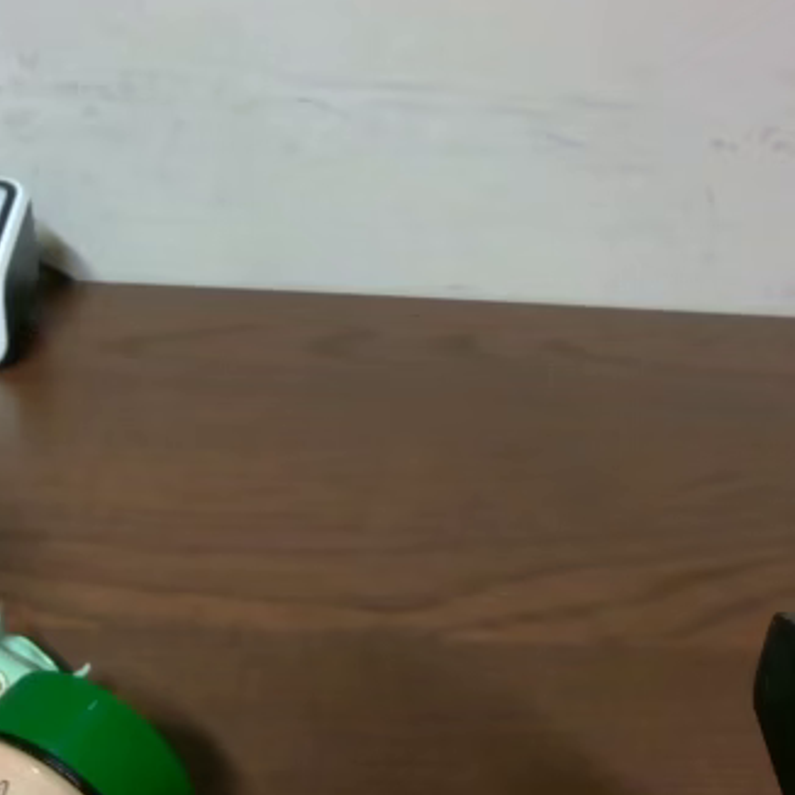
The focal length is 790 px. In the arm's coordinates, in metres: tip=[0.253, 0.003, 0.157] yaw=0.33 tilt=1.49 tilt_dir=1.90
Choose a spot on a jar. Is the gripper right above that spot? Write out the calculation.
Jar: pixel (67, 771)
Where the gripper would land: below the image
Offset right in the image ~ -0.065 m
Offset up in the image ~ 0.059 m
Image right, in the arm's axes = (cos(yaw), sin(yaw)) = (cos(0.33), sin(0.33)) = (0.946, 0.324)
Image up, in the arm's axes = (-sin(yaw), cos(yaw)) = (-0.324, 0.946)
Move = offset right * image right + offset up * image up = -0.065 * (0.946, 0.324) + 0.059 * (-0.324, 0.946) = (-0.081, 0.035) m
Target = tip + move = (0.253, 0.003) + (-0.081, 0.035) = (0.172, 0.038) m
Distance to move = sqrt((-0.081)**2 + 0.035**2) = 0.088 m
Lined up (within 0.02 m)? 0.088 >= 0.02, so no
